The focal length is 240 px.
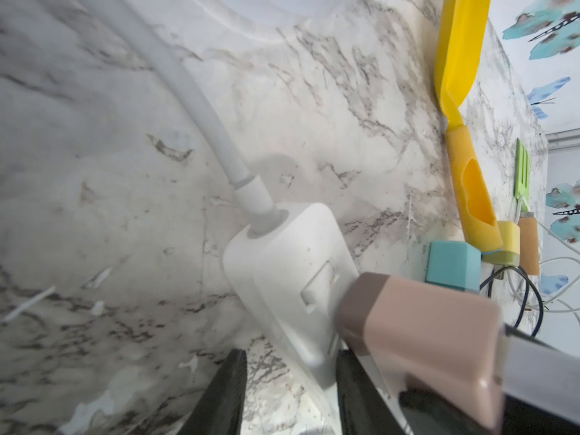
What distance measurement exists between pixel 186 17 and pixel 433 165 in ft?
0.635

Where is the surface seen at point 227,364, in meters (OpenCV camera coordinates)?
(-0.021, 0.047, 0.082)

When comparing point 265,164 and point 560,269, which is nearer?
point 265,164

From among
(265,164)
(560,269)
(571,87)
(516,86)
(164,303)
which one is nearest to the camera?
(164,303)

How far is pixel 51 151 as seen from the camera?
6.5 cm

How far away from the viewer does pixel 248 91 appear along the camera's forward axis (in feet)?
0.330

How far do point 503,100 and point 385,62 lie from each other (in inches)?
10.89

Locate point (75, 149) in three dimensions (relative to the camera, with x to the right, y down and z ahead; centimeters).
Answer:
(-6.0, -1.8, 6.8)

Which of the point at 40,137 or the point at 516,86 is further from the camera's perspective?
the point at 516,86

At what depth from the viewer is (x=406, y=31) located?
17.5 centimetres

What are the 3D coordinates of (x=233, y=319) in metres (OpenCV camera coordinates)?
(-0.023, 0.038, 0.097)

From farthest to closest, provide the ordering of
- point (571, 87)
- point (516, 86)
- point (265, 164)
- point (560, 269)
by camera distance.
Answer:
point (560, 269), point (571, 87), point (516, 86), point (265, 164)

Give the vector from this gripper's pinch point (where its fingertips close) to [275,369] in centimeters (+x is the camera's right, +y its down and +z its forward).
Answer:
(-0.6, 1.3, 1.5)

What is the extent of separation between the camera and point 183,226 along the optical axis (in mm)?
86

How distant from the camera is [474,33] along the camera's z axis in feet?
0.629

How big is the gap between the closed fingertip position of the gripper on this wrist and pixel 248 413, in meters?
0.031

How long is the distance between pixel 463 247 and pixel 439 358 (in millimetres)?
150

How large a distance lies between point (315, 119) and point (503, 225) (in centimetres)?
27.3

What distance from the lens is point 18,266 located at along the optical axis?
2.42 inches

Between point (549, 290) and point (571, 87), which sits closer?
point (571, 87)

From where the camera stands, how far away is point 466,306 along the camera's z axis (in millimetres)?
68

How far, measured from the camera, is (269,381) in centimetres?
10.8

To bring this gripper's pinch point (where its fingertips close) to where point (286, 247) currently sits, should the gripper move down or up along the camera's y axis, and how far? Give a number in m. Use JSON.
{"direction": "up", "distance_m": 0.043}

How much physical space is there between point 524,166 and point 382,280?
0.454 meters

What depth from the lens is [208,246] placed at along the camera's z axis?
3.58 inches

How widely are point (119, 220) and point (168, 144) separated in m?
0.028

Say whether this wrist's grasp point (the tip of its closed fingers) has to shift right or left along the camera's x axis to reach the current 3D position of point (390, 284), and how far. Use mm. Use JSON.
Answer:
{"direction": "right", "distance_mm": 35}
